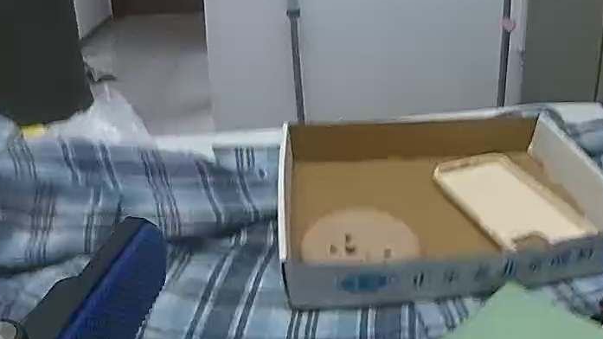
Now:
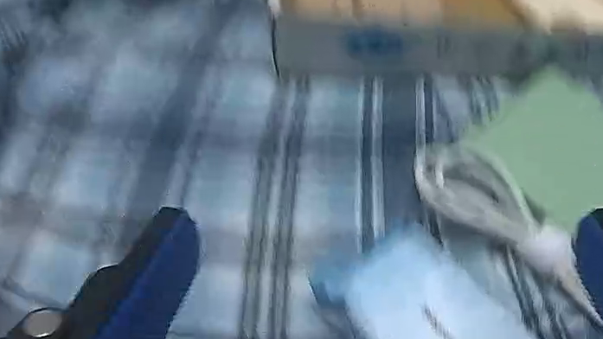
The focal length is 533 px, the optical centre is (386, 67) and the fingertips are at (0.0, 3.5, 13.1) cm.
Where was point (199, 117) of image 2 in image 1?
out of view
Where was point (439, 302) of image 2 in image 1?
out of view
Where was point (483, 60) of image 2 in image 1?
[454, 284]
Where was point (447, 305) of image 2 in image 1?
out of view
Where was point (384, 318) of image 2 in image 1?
out of view
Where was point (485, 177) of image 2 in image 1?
out of view
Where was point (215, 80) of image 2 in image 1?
[242, 313]
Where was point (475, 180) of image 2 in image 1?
out of view
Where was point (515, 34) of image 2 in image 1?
[480, 258]
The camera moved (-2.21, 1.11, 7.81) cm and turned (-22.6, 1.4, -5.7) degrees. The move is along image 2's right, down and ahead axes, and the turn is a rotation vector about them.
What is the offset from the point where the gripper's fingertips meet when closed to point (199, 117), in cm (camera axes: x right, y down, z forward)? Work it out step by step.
Same point in image 1: out of view, so can't triangulate
Depth ~ 23.3 cm
Right of the camera ~ -8.6 cm
Down from the camera ~ 2.3 cm
Offset = (right, down, depth) - fingertips = (-8.6, 2.3, 23.3) - (0.0, 3.5, 13.1) = (-8.6, -1.2, 10.2) cm
Would closing now pinch that exact spot? no
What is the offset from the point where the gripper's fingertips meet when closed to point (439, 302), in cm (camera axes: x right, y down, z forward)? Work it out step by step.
Same point in image 1: out of view, so can't triangulate
Depth ~ 15.0 cm
Right of the camera ~ 1.6 cm
Down from the camera ~ 7.1 cm
Offset = (right, down, depth) - fingertips = (1.6, 7.1, 15.0) - (0.0, 3.5, 13.1) = (1.6, 3.6, 1.9) cm
Would closing now pinch that exact spot? no
